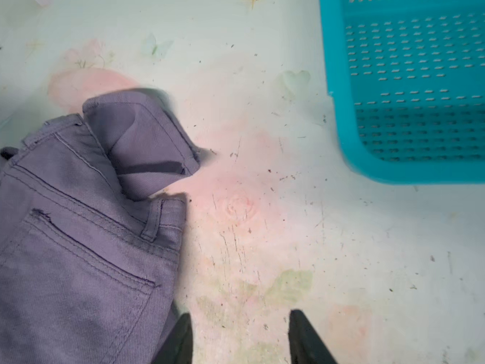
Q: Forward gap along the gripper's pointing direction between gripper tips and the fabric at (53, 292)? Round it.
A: 0.10 m.
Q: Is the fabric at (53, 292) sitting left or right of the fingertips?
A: Left.
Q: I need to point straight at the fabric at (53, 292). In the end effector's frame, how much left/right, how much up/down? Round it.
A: 0.17 m to the left, then 0.10 m down.
